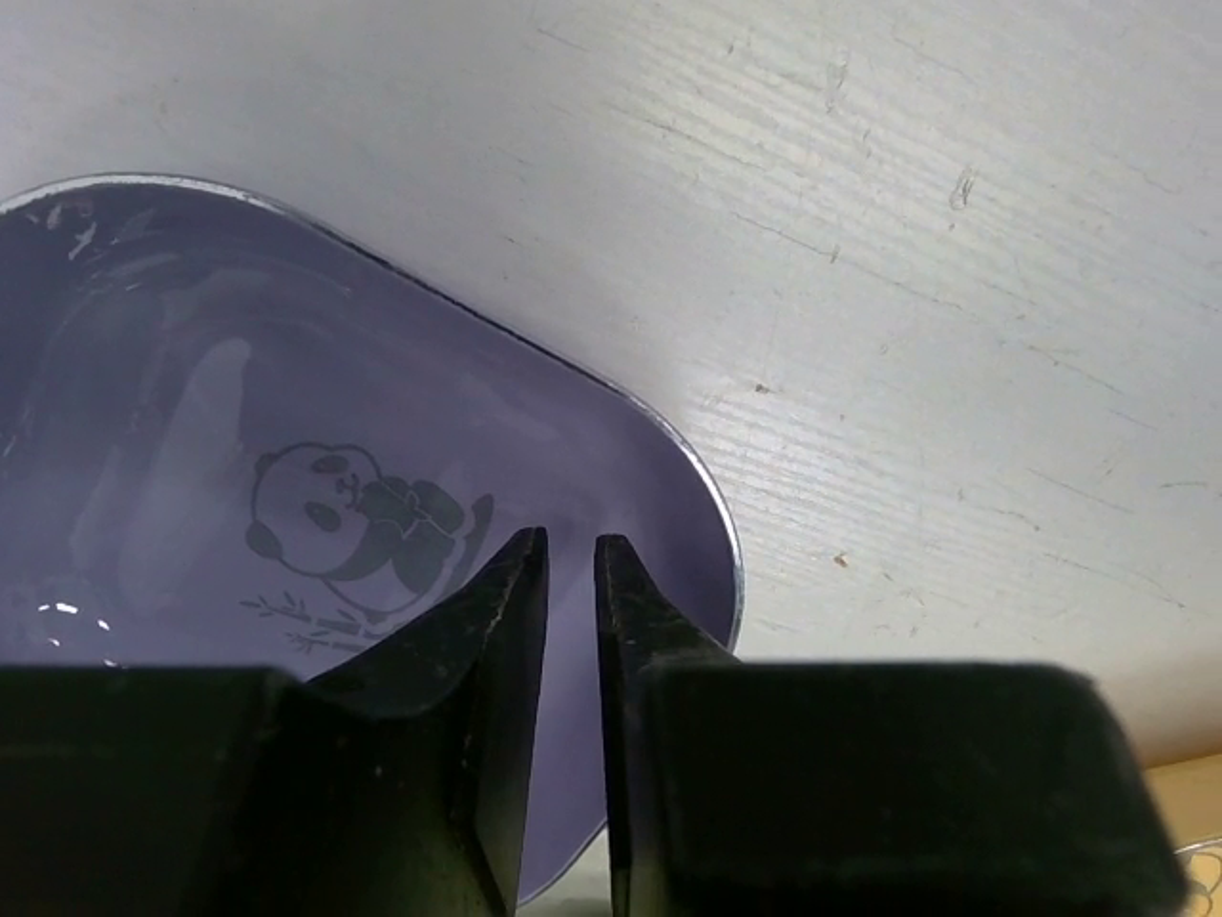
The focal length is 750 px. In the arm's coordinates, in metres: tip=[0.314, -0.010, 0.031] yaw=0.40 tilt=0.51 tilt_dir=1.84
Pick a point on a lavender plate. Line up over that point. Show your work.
Lavender plate: pixel (189, 442)
Where the gripper would land: (567, 517)
Gap right in the image ≈ -0.077 m
Gap up in the image ≈ 0.019 m
Image right, in the arm's axes = (cos(yaw), sin(yaw)) = (cos(0.40), sin(0.40)) = (0.921, 0.389)
Image up, in the arm's axes = (-sin(yaw), cos(yaw)) = (-0.389, 0.921)
Move = gap right × image right + gap up × image up = -0.077 × (0.921, 0.389) + 0.019 × (-0.389, 0.921) = (-0.078, -0.012) m
Target = tip + move = (0.314, -0.010) + (-0.078, -0.012) = (0.236, -0.022) m
Length of the move = √((-0.078)² + (-0.012)²) = 0.079 m
Lined up to begin with (within 0.02 m)? 0.079 ≥ 0.02, so no
